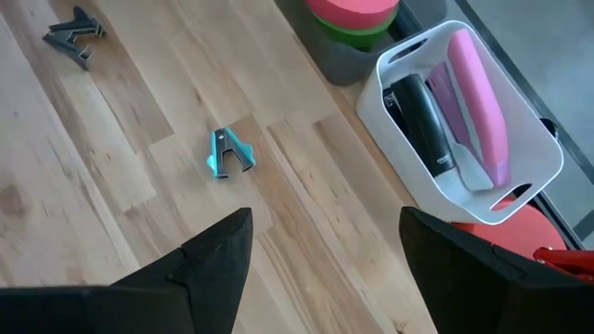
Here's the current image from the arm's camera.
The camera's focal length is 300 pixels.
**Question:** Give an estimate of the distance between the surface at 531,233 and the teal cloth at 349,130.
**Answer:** This image doesn't seem to have a teal cloth in it.

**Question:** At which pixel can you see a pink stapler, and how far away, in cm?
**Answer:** 478,103, 31.6 centimetres

